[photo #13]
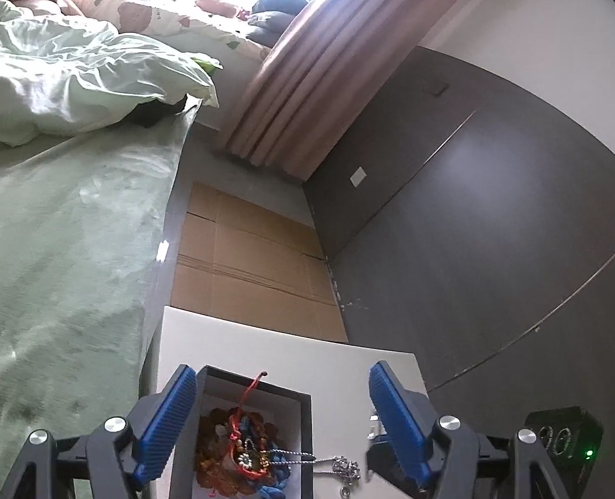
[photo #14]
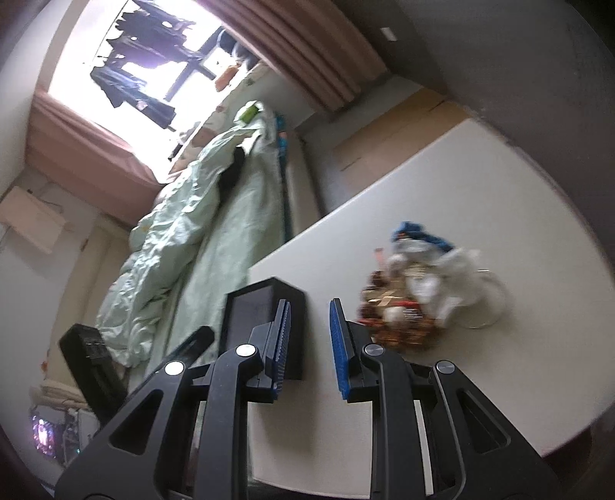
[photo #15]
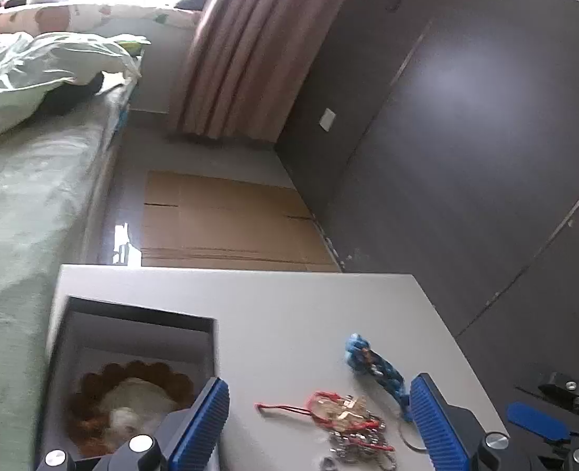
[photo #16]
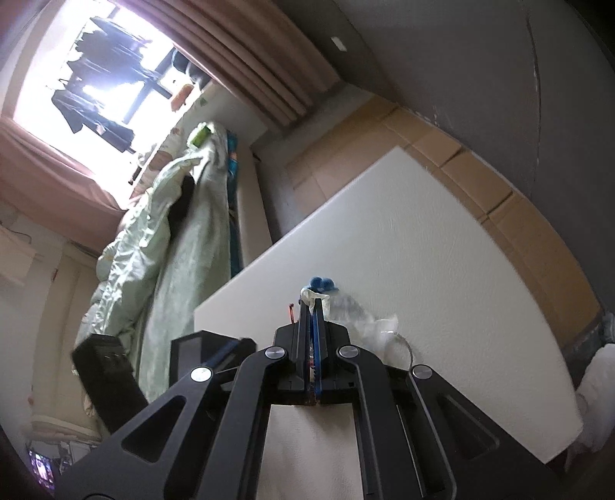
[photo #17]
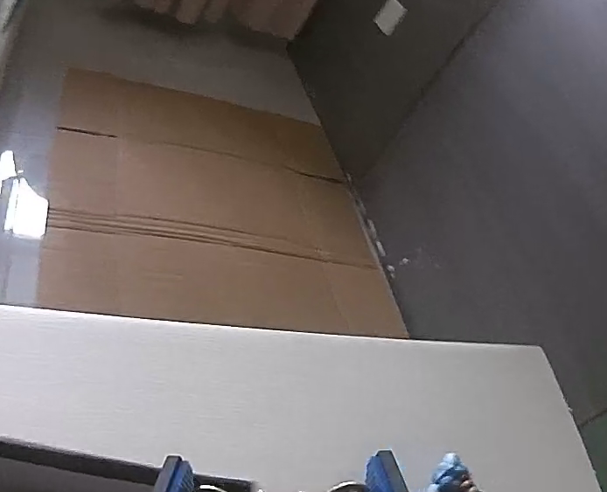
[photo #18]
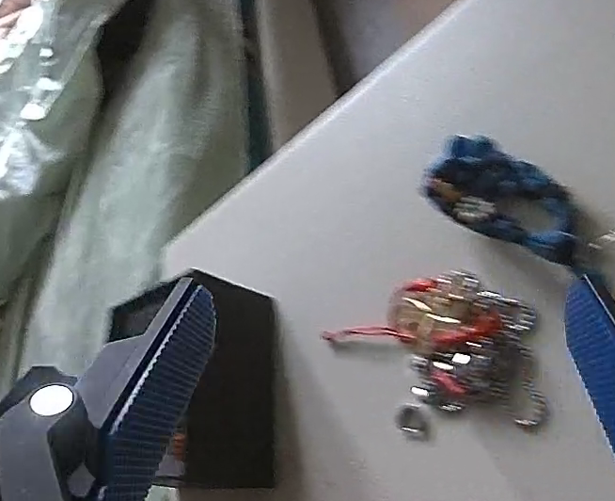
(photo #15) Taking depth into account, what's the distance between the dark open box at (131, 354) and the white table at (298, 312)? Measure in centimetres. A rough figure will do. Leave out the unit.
17
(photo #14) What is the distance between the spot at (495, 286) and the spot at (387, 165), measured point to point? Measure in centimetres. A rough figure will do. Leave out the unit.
89
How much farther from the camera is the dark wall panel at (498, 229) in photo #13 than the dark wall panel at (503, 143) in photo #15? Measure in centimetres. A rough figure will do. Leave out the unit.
12
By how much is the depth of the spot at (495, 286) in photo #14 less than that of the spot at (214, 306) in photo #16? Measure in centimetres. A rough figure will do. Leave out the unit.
22
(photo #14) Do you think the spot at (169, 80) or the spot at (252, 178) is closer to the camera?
spot at (252, 178)
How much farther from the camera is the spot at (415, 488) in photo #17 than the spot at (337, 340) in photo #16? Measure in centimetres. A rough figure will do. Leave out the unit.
17
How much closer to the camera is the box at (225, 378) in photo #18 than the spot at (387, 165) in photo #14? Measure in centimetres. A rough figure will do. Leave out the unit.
64
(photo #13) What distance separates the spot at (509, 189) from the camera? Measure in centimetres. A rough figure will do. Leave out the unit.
74
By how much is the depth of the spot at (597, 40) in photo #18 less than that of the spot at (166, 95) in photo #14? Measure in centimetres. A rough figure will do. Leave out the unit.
161
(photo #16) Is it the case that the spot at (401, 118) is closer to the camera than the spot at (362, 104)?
Yes
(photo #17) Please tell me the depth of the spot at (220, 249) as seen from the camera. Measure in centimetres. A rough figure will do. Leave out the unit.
96
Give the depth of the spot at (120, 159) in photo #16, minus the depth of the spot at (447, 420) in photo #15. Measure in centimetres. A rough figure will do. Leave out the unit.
179
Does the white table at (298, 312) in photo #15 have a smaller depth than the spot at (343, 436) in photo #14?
No
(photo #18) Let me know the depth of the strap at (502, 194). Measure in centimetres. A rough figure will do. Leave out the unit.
24
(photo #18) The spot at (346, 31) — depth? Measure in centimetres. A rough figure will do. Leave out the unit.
119
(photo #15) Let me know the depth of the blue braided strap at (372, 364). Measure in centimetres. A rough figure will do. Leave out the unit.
27
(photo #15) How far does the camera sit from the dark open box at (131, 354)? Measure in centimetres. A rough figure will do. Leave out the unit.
20
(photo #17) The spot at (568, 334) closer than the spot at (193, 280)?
Yes
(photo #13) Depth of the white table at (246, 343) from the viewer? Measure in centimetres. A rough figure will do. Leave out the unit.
31
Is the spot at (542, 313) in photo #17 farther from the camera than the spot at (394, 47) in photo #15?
No
